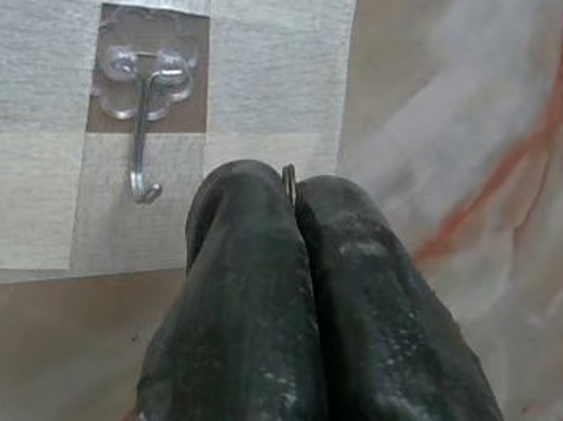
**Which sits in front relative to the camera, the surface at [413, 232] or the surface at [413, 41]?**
the surface at [413, 41]

